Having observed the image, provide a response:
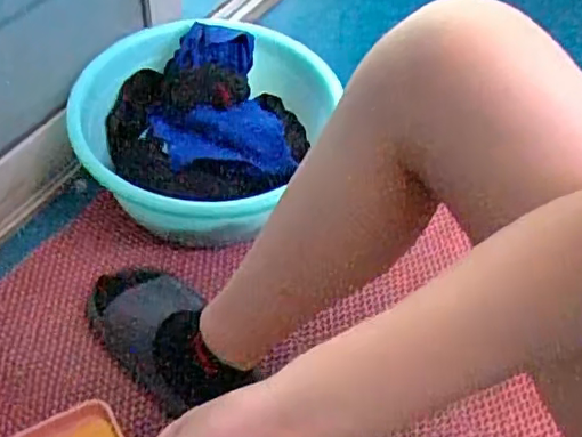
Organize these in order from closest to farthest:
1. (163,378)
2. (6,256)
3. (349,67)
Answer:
(163,378), (6,256), (349,67)

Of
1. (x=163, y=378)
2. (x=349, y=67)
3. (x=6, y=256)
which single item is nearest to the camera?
(x=163, y=378)

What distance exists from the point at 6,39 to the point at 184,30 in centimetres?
22.7

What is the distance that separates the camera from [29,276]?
74.9cm

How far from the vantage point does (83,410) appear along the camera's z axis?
0.655 m

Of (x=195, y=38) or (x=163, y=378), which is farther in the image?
(x=195, y=38)

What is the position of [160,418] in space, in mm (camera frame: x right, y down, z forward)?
(-131, 198, 675)

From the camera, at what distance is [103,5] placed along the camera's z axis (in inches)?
29.94

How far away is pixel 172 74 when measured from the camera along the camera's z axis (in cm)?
82.8

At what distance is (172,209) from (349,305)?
0.744ft

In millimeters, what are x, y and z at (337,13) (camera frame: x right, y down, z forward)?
(79, -362, 1209)

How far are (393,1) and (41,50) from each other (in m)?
0.711

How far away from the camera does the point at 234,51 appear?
83.7cm

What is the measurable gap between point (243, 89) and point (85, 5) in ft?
0.731

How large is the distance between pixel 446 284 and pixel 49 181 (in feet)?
1.832

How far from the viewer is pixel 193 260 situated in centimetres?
79.3

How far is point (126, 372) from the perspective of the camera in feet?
2.247

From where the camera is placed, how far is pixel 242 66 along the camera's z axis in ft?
2.776

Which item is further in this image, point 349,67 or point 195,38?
point 349,67

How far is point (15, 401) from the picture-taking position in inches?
28.51

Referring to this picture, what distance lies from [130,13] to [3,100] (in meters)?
0.191

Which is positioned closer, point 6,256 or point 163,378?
point 163,378

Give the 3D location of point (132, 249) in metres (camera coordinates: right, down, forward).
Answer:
(-0.185, 0.036, 0.784)
